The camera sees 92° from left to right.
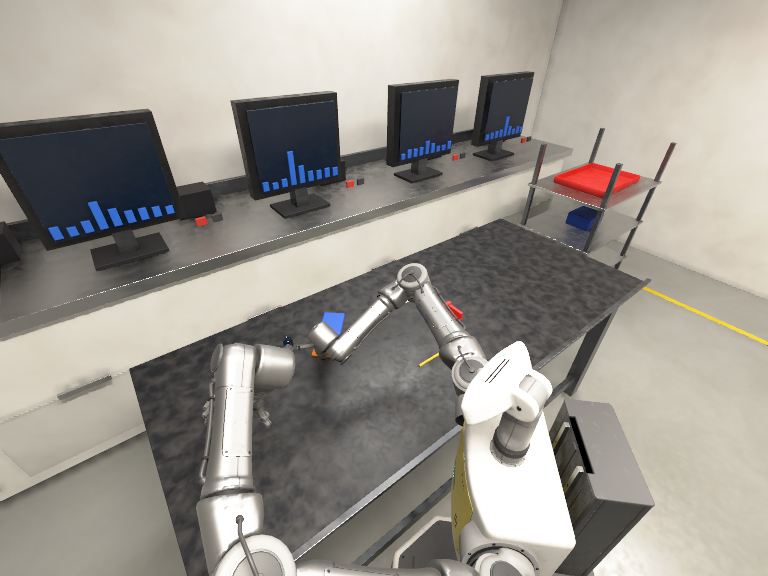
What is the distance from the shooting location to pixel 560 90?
3.839 m

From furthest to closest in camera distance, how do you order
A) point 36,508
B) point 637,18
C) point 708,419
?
point 637,18
point 708,419
point 36,508

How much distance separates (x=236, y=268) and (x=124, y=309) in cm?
51.1

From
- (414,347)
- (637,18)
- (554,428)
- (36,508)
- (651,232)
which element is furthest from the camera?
(651,232)

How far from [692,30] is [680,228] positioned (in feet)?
5.236

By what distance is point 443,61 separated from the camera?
302.6cm

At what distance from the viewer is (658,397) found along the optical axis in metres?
2.297

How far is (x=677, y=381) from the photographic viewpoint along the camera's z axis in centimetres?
240.1

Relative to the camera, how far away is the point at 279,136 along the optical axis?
74.23 inches

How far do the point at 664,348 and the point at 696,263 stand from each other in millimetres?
1362

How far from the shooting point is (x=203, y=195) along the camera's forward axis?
6.848ft

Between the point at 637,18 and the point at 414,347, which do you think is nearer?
the point at 414,347

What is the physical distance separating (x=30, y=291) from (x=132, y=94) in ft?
3.632

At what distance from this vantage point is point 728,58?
281.0cm

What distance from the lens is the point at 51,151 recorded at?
54.74 inches

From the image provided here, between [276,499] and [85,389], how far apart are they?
1273 mm

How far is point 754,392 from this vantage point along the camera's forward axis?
2.338 meters

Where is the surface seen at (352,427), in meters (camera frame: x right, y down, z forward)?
(-0.098, 0.433, 1.150)

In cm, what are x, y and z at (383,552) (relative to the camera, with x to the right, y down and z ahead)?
(-0.2, 115.1, 161.1)

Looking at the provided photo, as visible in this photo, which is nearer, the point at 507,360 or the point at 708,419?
the point at 507,360

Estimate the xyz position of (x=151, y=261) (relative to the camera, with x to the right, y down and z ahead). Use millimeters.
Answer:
(-1089, -124, 1734)

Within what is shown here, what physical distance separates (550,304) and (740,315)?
2.467 m

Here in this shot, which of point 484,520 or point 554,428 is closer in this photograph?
point 484,520
